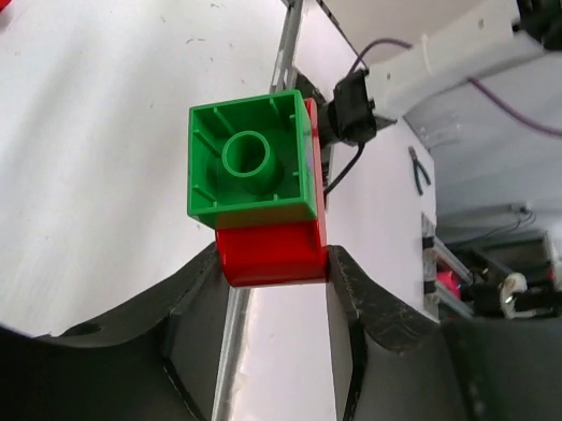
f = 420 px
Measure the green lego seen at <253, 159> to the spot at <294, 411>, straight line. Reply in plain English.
0.466 m or so.
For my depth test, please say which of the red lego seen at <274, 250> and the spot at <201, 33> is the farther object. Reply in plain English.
The more distant is the spot at <201, 33>.
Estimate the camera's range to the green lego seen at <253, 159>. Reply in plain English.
Depth: 0.124 m.
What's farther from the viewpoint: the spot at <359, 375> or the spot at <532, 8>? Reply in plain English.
My answer is the spot at <532, 8>.
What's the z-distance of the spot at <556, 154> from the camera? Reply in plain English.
1.165 m or so.
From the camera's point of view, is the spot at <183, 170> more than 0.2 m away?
Yes.
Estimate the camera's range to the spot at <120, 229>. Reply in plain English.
Close to 0.390 m.
